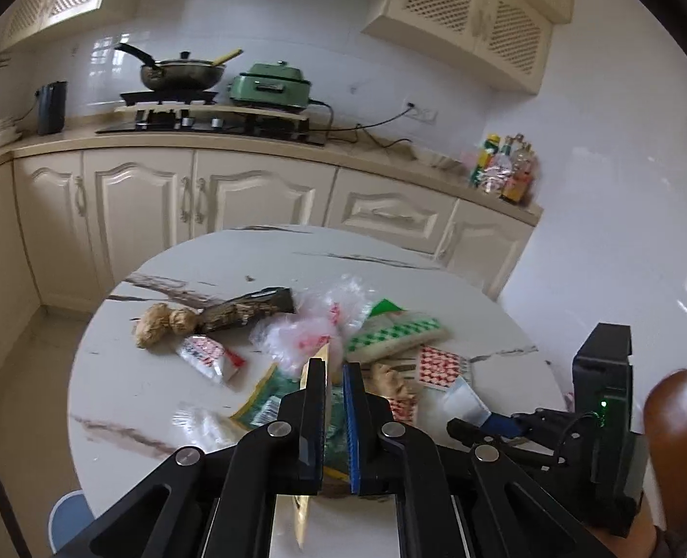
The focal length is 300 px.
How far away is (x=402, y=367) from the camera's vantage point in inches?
11.70

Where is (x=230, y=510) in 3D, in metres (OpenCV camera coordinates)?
(-0.022, 0.046, 0.045)

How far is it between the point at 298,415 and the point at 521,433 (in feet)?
0.70

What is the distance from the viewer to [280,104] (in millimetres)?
791

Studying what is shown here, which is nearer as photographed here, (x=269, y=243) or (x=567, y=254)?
(x=269, y=243)

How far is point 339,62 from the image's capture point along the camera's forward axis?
1.10 m

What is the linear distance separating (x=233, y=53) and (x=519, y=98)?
1228 millimetres

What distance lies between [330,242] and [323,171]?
0.41m

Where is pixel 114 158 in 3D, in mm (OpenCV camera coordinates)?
(-670, -365, 664)

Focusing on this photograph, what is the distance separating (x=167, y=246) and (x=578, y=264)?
55.06 inches

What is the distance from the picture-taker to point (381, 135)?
51.58 inches

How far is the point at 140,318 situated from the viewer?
0.24 metres

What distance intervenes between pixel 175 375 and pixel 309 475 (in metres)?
0.21

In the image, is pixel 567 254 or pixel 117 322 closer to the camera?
pixel 117 322

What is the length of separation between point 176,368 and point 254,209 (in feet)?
2.28

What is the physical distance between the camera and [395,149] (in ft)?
4.37

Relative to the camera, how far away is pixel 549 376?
33.8cm

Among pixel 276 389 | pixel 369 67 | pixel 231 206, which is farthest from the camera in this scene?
pixel 369 67

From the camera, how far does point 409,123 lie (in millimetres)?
1295

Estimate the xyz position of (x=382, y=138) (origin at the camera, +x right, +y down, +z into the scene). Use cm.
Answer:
(18.7, -65.8, 131.9)

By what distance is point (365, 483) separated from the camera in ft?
0.21

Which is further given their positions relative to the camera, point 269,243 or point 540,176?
point 540,176

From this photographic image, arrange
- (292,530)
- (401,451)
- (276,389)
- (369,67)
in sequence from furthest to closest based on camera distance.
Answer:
(369,67) → (276,389) → (292,530) → (401,451)
